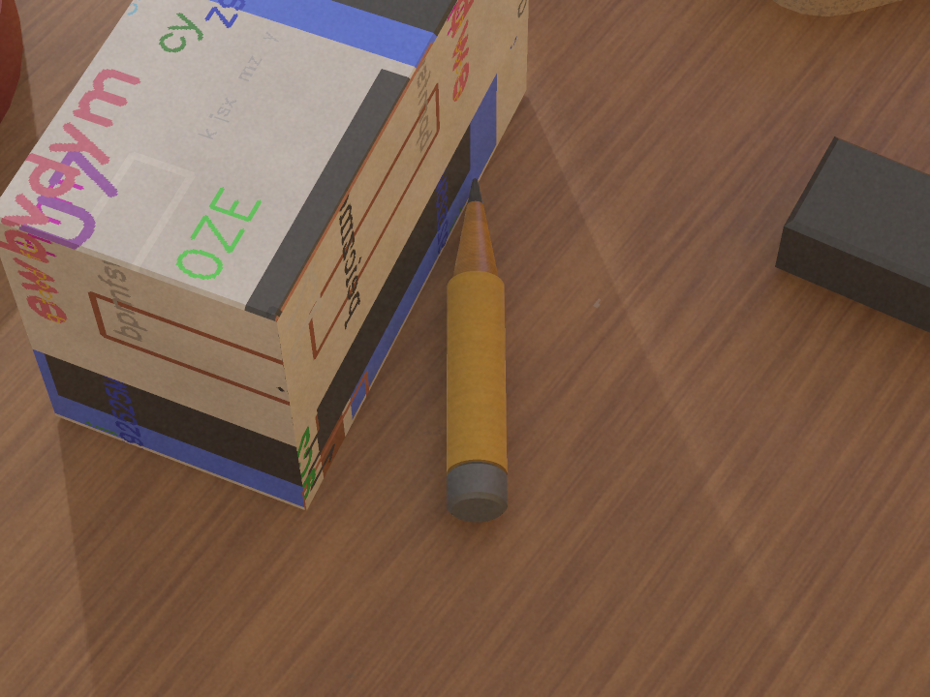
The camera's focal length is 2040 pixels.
1. Checking: how far is the marker at (476,376) from my camera right now (cm)?
44.7 cm
2. what is distance of point (791,604) to the camera
Measure in cm.
43.2 cm
3. How far does point (387,262) lie from the point of view of this shot (cm)?
43.9 cm
4. Compared with point (216,319), is point (460,215) closer to the camera? Write 1 for yes and 0 for no.
0
5. What's the depth of point (782,138) in this frame (cm)?
49.8 cm
6. Estimate the distance from the camera to point (496,348). Measure in cm.
45.3 cm
7. Is point (276,71) less than 20 cm out from the lens? Write 1 for yes and 0 for no.
0
